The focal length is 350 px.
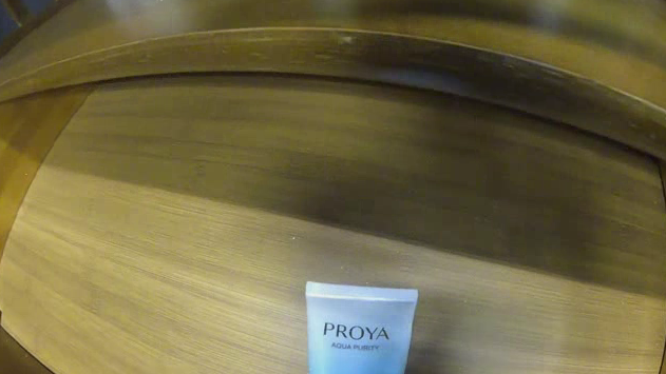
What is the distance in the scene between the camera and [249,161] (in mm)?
191

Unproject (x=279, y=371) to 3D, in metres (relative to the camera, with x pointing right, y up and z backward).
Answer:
(-0.027, -0.096, -0.137)

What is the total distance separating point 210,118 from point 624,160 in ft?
0.90

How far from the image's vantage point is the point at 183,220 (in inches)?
7.02

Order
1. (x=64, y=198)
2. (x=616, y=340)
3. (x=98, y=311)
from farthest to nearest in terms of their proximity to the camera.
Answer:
(x=64, y=198) > (x=98, y=311) > (x=616, y=340)

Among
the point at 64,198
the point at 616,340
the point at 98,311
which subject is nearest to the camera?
the point at 616,340

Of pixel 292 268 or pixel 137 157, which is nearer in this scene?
pixel 292 268

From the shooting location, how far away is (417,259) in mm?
156

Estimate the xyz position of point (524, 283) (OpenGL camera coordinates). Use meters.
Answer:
(0.094, -0.051, -0.144)

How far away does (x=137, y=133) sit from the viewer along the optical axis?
21.7cm

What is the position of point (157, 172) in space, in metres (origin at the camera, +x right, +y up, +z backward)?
(-0.108, 0.015, -0.197)

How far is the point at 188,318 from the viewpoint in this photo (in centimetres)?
15.2

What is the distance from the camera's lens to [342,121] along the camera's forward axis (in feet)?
0.65

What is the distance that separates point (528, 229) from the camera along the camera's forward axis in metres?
0.16

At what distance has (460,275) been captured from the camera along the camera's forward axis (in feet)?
0.49

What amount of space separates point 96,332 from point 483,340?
0.705 feet

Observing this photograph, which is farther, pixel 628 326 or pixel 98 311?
pixel 98 311

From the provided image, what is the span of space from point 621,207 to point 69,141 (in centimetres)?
40.9

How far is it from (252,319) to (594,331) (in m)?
0.18

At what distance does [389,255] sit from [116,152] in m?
0.20

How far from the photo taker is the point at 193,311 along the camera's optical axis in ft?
0.51

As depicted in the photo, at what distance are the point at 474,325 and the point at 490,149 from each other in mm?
110

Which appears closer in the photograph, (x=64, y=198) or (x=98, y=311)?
(x=98, y=311)
